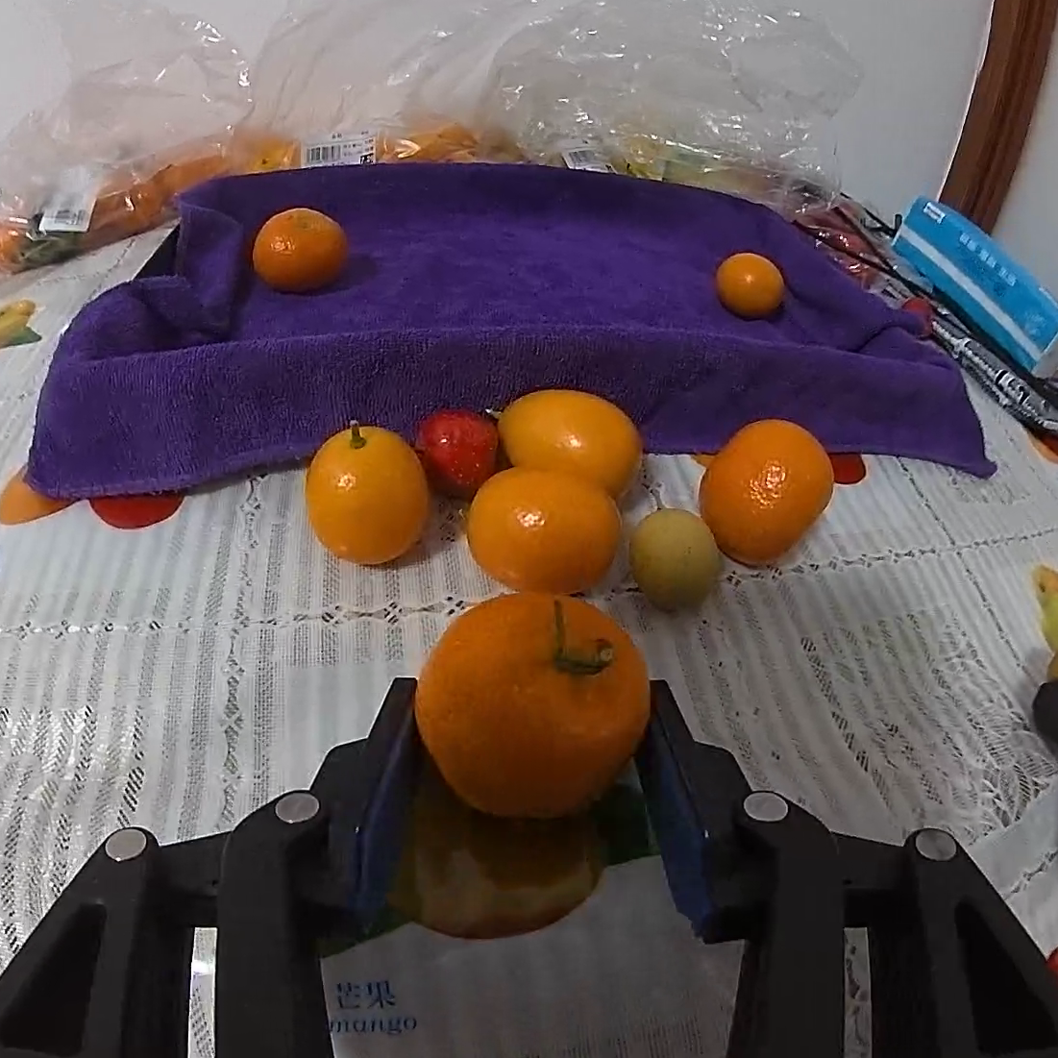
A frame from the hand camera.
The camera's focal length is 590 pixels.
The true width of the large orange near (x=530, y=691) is 38 mm.
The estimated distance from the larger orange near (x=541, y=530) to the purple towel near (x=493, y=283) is 164 mm.
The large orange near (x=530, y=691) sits 91 mm from the camera.
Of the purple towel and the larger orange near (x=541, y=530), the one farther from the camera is the purple towel.
